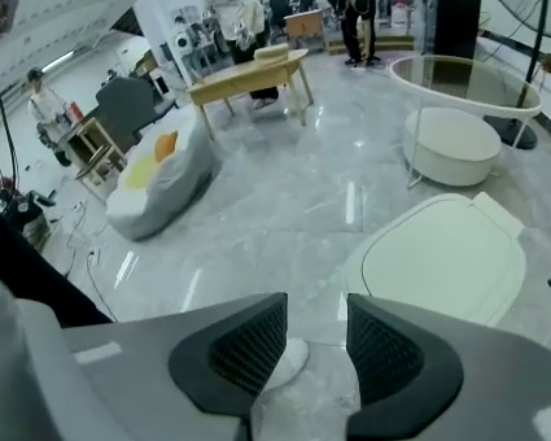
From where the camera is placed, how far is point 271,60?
1.022 metres

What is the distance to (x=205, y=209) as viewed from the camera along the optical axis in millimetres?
1121

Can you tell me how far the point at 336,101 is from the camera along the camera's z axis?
1406 mm

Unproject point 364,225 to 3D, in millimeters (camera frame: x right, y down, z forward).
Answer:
(353, 23, 721)

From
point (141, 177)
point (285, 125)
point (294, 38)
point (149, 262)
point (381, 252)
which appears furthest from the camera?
point (294, 38)

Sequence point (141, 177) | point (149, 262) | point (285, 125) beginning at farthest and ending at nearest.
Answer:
point (285, 125) → point (141, 177) → point (149, 262)

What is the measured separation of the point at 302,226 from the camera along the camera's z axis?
2.706 feet

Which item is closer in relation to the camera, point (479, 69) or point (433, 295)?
point (433, 295)

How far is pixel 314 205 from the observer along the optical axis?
86.8 cm

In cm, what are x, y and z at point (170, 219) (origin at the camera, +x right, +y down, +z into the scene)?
(-64.5, 0.5, 117.8)

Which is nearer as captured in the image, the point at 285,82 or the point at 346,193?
the point at 346,193

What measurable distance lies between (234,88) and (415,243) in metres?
1.452

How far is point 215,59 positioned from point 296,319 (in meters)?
5.556

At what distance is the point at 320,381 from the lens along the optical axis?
1.611 ft

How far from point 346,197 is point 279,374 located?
0.718 m

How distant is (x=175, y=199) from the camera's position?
3.515 feet

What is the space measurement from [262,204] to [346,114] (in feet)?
3.054

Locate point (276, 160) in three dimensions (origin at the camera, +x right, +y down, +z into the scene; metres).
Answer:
(0.001, -0.366, 1.162)

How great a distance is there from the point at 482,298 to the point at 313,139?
1196 millimetres

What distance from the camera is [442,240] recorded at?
0.744 ft

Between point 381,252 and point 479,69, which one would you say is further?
point 479,69

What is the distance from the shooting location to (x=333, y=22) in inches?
101.13

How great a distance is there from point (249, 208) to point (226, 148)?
2.405 ft
